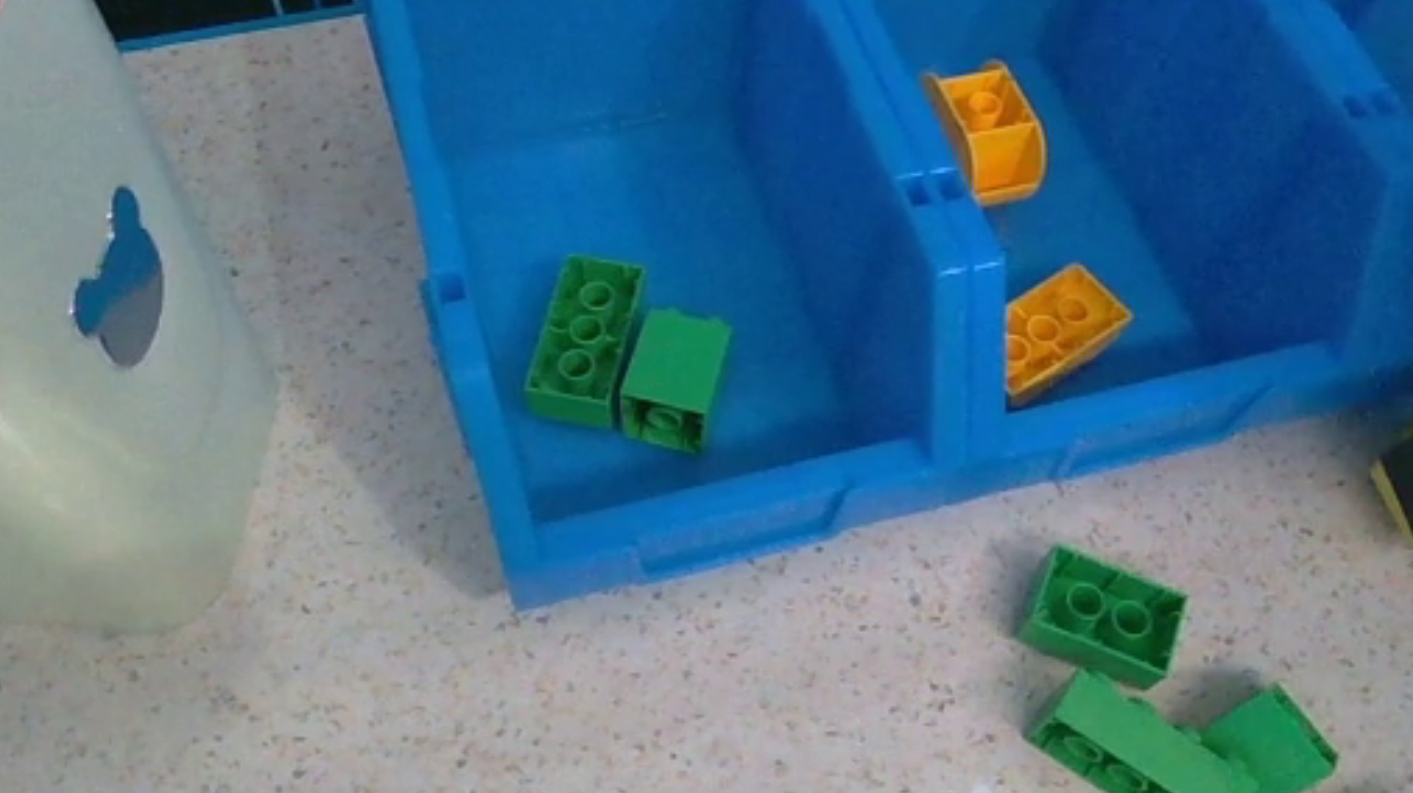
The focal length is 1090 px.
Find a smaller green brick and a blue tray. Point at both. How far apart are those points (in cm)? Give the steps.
Smaller green brick: pixel (679, 353), depth: about 39.2 cm
Blue tray: pixel (660, 62), depth: about 45.9 cm
Offset in the image plane: about 13.4 cm
Depth offset = 45.9 - 39.2 = 6.7 cm
Distance = sqrt(offset in the image plane^2 + depth offset^2) = sqrt(13.4^2 + 6.7^2) = 15.0 cm
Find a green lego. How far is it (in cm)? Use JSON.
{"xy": [1096, 730], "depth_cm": 34.0}
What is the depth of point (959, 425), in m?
0.35
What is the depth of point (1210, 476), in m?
0.42
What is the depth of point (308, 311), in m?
0.44
